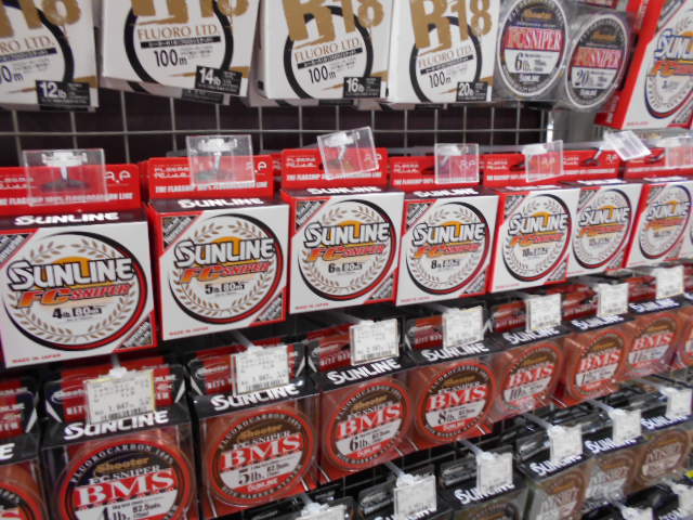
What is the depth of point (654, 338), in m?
0.607
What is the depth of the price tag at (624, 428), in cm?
62.4
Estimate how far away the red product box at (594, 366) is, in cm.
61.3
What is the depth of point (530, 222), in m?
0.499
